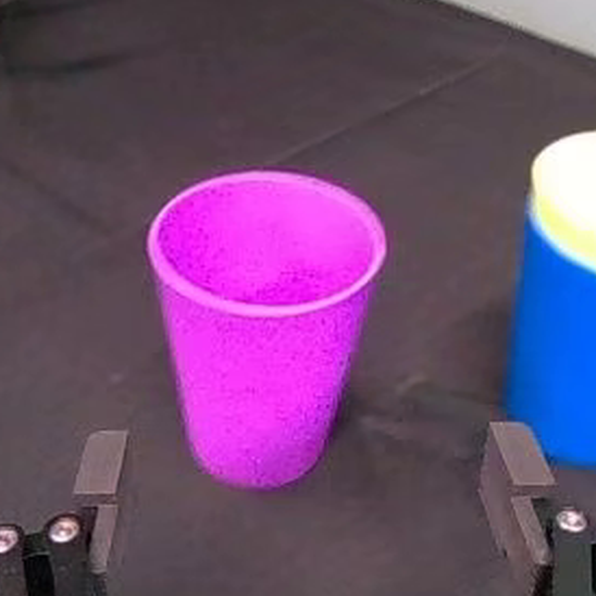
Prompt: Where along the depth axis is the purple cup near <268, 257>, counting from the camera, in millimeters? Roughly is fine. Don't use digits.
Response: two hundred seventy-four millimetres

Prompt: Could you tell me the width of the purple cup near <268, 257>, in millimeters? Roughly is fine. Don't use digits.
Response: fifty-six millimetres

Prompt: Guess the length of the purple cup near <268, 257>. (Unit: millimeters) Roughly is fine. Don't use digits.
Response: ninety-four millimetres

